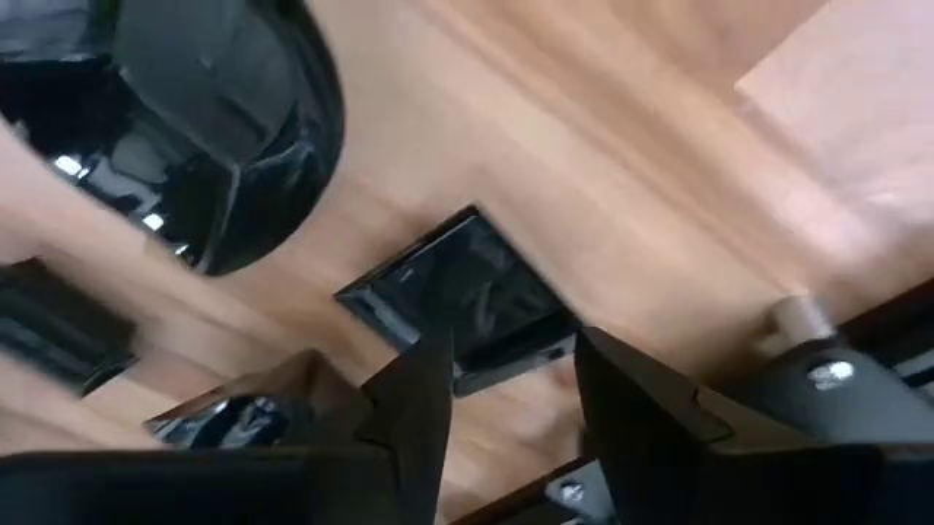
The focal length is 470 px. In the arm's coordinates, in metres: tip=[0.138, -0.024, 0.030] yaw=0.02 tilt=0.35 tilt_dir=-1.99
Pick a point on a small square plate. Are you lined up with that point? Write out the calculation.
Small square plate: pixel (460, 298)
Where the gripper would land: (532, 228)
Offset right in the picture ≈ -0.020 m
Offset up in the picture ≈ -0.019 m
Picture right, in the arm's axes = (cos(yaw), sin(yaw)) = (cos(0.02), sin(0.02)) = (1.000, 0.020)
Picture up, in the arm's axes = (-sin(yaw), cos(yaw)) = (-0.020, 1.000)
Move = offset right × picture right + offset up × picture up = -0.020 × (1.000, 0.020) + (-0.019) × (-0.020, 1.000) = (-0.020, -0.019) m
Target = tip + move = (0.138, -0.024) + (-0.020, -0.019) = (0.118, -0.043) m
Length of the move = √((-0.020)² + (-0.019)²) = 0.028 m
Lined up (within 0.02 m)? 0.028 ≥ 0.02, so no
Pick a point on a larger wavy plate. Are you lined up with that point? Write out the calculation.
Larger wavy plate: pixel (219, 131)
Where the gripper would land: (532, 228)
Offset right in the picture ≈ -0.071 m
Offset up in the picture ≈ 0.039 m
Picture right, in the arm's axes = (cos(yaw), sin(yaw)) = (cos(0.02), sin(0.02)) = (1.000, 0.020)
Picture up, in the arm's axes = (-sin(yaw), cos(yaw)) = (-0.020, 1.000)
Move = offset right × picture right + offset up × picture up = -0.071 × (1.000, 0.020) + 0.039 × (-0.020, 1.000) = (-0.072, 0.038) m
Target = tip + move = (0.138, -0.024) + (-0.072, 0.038) = (0.066, 0.014) m
Length of the move = √((-0.072)² + 0.038²) = 0.081 m
Lined up (within 0.02 m)? 0.081 ≥ 0.02, so no
